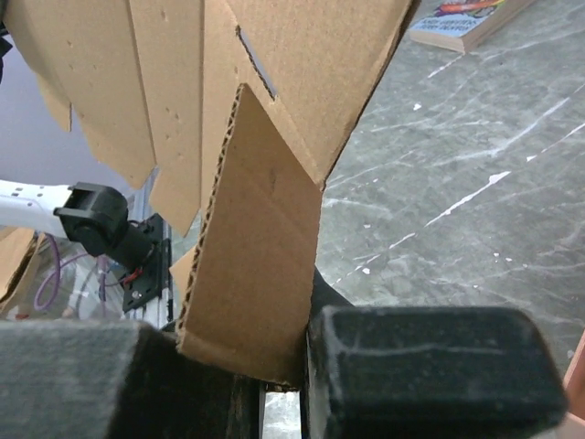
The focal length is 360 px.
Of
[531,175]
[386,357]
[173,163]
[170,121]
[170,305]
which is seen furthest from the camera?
[170,305]

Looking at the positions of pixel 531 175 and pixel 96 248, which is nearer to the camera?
pixel 531 175

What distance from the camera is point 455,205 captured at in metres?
0.369

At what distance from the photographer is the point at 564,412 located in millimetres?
29

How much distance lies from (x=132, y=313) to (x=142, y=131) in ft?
1.274

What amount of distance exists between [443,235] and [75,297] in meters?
0.639

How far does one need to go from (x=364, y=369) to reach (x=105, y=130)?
28.4 centimetres

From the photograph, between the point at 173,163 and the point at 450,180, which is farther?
the point at 450,180

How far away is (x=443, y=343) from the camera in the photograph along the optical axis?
3.2 centimetres

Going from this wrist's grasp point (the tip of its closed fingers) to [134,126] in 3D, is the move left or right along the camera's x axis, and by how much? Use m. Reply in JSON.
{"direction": "left", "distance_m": 0.102}

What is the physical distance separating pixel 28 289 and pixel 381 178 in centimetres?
73.2

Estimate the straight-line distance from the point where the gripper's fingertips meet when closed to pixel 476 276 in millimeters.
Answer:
231

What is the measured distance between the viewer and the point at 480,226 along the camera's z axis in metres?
0.341

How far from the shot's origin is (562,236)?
29.8cm

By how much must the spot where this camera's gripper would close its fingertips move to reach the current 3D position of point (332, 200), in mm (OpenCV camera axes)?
(45, -38, 315)

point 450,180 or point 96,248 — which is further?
point 96,248

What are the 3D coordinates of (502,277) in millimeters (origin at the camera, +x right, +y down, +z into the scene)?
(172, 51, 302)

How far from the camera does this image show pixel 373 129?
0.514 meters

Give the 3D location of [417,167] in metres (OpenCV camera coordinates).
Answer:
(0.140, -0.058, 0.427)

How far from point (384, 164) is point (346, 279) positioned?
0.165 metres

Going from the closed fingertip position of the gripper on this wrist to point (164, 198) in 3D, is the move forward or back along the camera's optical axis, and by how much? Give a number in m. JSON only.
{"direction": "forward", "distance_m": 0.111}

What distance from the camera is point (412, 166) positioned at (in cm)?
43.2

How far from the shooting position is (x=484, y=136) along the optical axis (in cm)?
40.5

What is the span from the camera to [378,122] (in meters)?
0.519

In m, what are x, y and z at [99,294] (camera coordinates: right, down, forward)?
(-0.343, 0.134, 0.610)

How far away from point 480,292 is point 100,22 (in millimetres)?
326

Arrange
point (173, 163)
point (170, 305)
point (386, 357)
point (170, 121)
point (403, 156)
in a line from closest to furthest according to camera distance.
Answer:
point (386, 357) → point (170, 121) → point (173, 163) → point (403, 156) → point (170, 305)
